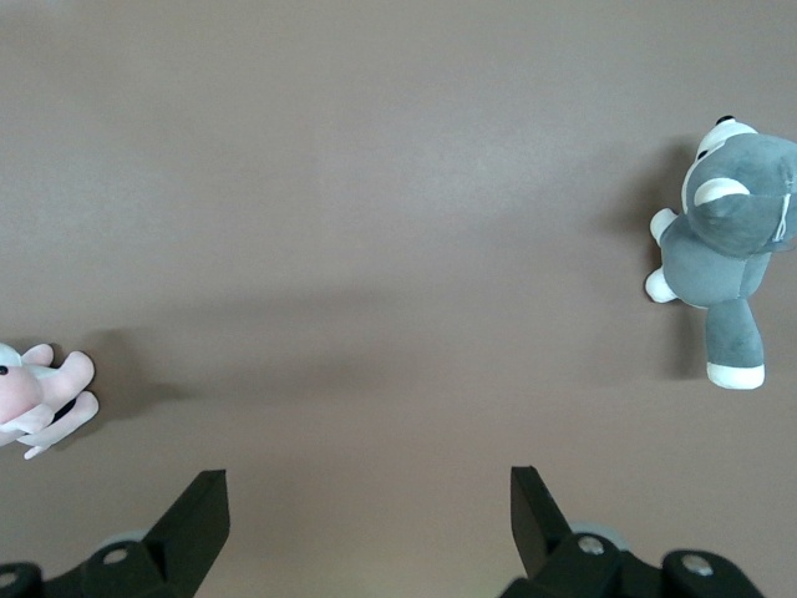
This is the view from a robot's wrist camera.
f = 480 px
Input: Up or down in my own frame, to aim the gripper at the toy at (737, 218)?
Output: up
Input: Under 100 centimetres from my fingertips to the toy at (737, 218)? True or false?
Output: true
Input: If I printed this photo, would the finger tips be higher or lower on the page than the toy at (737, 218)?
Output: lower
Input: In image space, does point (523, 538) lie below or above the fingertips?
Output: below
